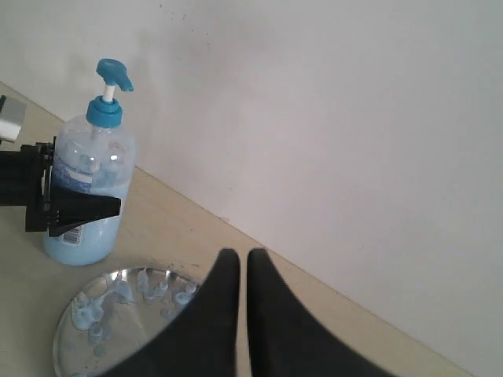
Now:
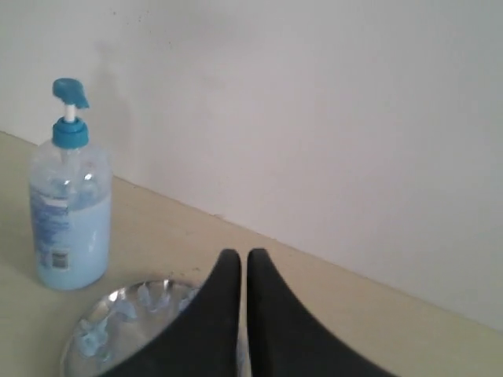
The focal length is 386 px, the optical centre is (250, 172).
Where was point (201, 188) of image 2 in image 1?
[212, 188]
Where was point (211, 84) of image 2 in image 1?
[241, 89]
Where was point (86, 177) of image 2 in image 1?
[111, 158]
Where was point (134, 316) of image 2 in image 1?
[131, 299]
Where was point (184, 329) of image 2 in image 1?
on the gripper
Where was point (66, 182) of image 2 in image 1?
[92, 159]
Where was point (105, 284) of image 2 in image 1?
[108, 264]
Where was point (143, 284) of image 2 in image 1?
[143, 270]
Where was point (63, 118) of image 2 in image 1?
[101, 97]
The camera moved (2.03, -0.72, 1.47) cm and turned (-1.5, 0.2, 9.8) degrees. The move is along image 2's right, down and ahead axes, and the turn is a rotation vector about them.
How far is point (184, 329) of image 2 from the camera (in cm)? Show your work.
In image 1: it moves with the camera, so can't triangulate
Estimated depth ~ 7.3 cm
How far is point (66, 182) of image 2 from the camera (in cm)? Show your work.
In image 1: (92, 159)
Lens distortion: small
Corrected for the turn = (92, 159) rotated by (1.5, -0.2, -9.8) degrees = (90, 176)
Shift in x = 90 - 66 = 24 px
Pixels from centre = 90 - 250 = -160 px
Depth = (focal length * move right - pixels from centre * move ahead) / shift = (386 * 2.03 - (-160) * 1.47) / 24 = (783.58 - (-235.2)) / 24 = 1018.78 / 24 = 42.4 cm
